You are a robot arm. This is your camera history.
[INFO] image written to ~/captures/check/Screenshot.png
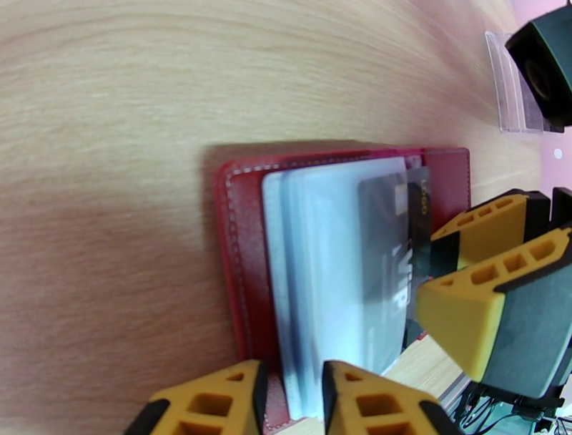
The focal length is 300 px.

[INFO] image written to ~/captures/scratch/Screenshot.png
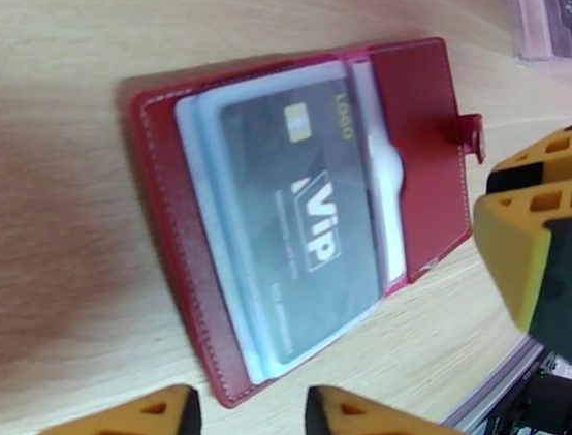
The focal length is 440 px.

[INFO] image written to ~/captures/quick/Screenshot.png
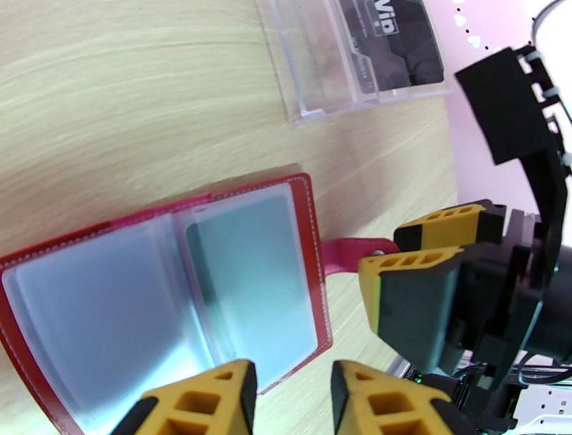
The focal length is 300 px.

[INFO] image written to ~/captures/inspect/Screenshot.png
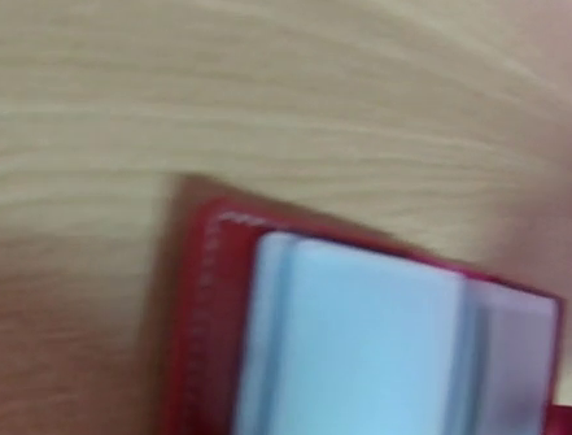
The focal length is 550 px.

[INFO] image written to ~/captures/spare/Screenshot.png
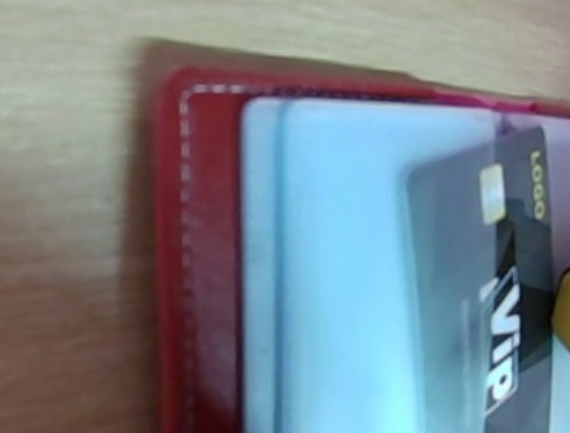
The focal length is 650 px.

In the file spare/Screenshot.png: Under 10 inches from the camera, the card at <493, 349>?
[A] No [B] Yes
[B]

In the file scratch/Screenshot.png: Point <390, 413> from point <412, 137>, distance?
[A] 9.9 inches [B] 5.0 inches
[B]

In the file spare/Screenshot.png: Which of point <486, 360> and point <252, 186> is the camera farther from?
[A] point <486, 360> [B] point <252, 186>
[A]

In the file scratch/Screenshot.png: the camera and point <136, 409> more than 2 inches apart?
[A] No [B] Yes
[B]

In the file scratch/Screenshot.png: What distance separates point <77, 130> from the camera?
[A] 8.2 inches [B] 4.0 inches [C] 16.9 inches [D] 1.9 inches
[B]

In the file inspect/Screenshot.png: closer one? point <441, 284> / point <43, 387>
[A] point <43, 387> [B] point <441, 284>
[A]

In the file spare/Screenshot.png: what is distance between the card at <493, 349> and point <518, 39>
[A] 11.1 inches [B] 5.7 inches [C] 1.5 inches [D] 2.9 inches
[D]

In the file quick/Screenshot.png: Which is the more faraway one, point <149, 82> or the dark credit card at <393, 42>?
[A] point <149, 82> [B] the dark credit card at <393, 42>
[B]

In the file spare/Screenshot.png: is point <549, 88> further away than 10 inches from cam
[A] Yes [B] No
[B]

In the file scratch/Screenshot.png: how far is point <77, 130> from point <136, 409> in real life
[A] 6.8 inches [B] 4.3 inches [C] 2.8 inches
[C]

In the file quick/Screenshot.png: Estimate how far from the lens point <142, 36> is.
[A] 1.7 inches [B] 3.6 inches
[B]

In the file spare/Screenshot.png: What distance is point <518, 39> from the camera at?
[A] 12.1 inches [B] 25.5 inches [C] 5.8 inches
[C]

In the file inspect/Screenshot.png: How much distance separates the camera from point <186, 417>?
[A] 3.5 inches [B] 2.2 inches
[A]

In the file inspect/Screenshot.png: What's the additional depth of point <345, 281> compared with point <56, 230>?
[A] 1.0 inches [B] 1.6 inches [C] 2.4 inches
[A]

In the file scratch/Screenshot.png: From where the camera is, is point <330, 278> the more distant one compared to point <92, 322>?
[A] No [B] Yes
[B]

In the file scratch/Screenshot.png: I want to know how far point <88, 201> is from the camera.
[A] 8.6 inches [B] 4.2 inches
[B]

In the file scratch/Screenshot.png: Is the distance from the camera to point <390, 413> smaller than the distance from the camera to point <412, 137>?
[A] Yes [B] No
[A]

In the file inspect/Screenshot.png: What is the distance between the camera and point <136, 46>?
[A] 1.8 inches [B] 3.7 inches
[B]

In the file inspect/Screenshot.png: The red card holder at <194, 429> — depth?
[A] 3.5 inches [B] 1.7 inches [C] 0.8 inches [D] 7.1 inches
[A]

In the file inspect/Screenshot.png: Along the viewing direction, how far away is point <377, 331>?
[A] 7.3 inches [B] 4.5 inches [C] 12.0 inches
[B]

